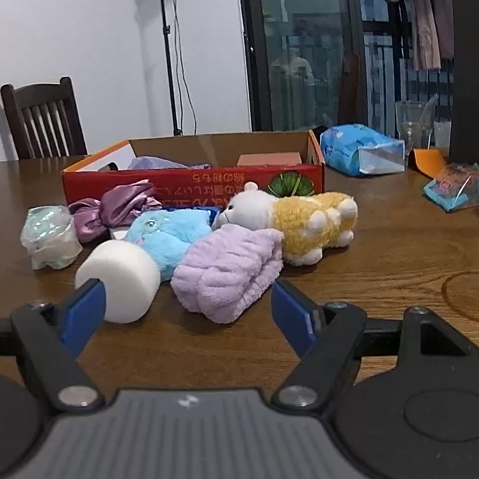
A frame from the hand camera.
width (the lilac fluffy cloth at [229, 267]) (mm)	65
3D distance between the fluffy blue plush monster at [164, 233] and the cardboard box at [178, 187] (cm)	10
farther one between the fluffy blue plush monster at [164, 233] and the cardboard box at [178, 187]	cardboard box
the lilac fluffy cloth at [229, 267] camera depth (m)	0.26
